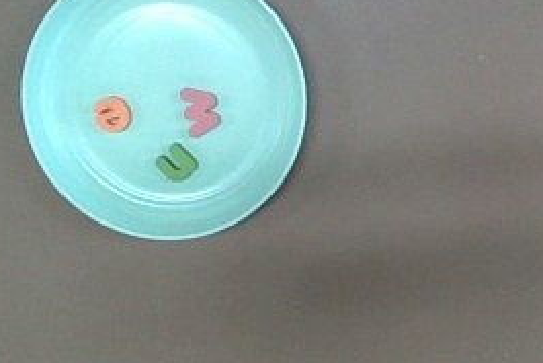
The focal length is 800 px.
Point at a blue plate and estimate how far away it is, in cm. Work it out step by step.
Location: (162, 97)
Edges: (23, 98), (306, 98)
Size in pixels = 306 - 23 = 283 px
Real size: about 19.7 cm
Distance = focal length * real size / size in pixels = 800 * 19.7 / 283 = 55.7 cm
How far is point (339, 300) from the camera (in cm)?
59.6
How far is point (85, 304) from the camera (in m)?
0.600
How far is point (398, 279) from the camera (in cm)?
59.3
